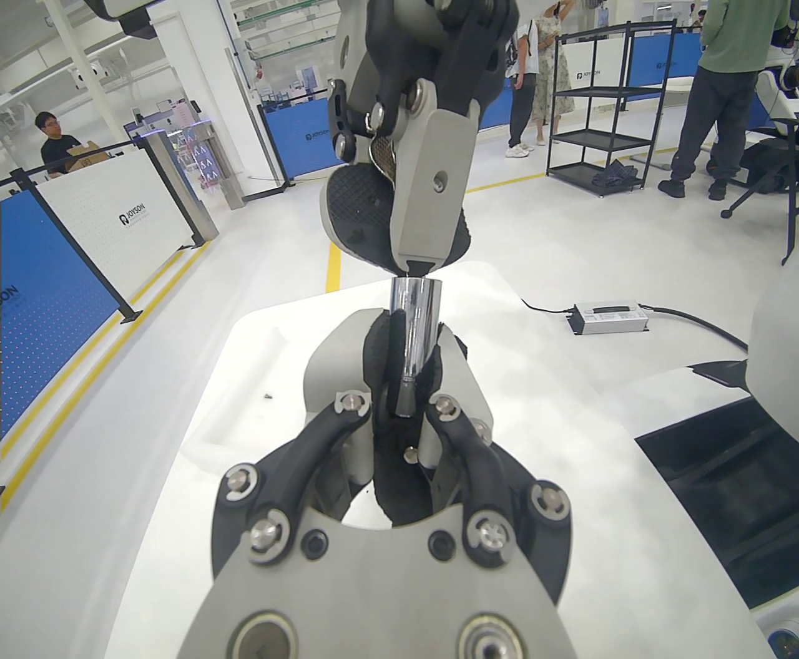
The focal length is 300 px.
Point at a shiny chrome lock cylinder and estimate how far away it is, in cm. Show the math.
Position in the image: (417, 307)
Opposite edges: (408, 415), (417, 277)
Span in pixels = sqrt((417 - 408)**2 + (415 - 277)**2) = 138 px
Actual span ~ 5.0 cm
Distance from the camera = focal length * actual span / span in pixels = 300 * 5.0 / 138 = 10.9 cm
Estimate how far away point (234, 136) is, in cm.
417.3
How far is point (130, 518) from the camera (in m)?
1.030
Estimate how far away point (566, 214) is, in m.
2.131
